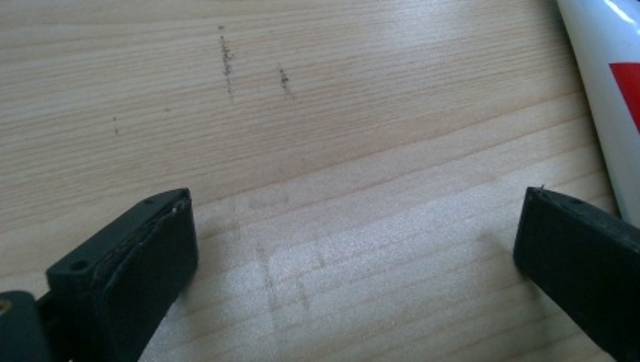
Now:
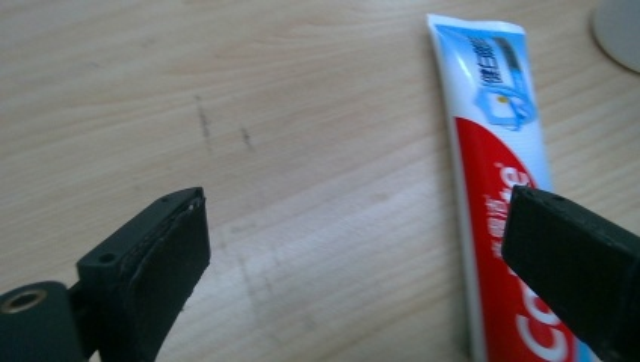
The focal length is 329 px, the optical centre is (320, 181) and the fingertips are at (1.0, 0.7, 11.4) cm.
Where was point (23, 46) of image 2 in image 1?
out of view
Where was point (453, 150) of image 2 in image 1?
[599, 116]
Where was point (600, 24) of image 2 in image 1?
out of view
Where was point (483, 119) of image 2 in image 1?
out of view
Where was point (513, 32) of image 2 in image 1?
out of view
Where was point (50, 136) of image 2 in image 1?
[7, 55]
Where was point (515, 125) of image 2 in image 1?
out of view
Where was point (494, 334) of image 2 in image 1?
out of view
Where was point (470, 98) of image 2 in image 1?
[638, 38]
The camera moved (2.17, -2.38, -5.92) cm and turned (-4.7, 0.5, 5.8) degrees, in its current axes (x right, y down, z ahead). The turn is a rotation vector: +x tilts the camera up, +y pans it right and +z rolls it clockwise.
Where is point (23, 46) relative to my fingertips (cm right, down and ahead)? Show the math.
In image 1: out of view, so can't triangulate
Estimated depth ~ 21.7 cm
Right of the camera ~ -19.8 cm
Down from the camera ~ -9.0 cm
From the fingertips = (right, down, depth) - fingertips = (-19.8, -9.0, 21.7) - (1.0, 0.7, 11.4) = (-20.8, -9.7, 10.3) cm
If I closed now, would that point be between the fingertips? no
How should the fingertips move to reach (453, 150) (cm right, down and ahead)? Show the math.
In image 1: (599, 116)
Lens distortion: small
With the camera's turn undone = (599, 116) rotated by (4.7, -0.5, -5.8) degrees = (591, 60)
Parallax in x = 591 - 453 = 138 px
Pixels from centre = 591 - 320 = 271 px
Depth = (focal length * move right - pixels from centre * move ahead) / parallax = (329 * 2.17 - 271 * (-5.92)) / 138 = (713.93 - (-1604.32)) / 138 = 2318.25 / 138 = 16.8 cm
Right of the camera = (x - centre x) * depth / focal length = (453 - 320) * 16.8 / 329 = 6.8 cm
Down from the camera = (y - centre y) * depth / focal length = (150 - 181) * 16.8 / 329 = -1.6 cm
From the fingertips = (right, down, depth) - fingertips = (6.8, -1.6, 16.8) - (1.0, 0.7, 11.4) = (5.8, -2.3, 5.4) cm
If I closed now, would that point be between the fingertips? no
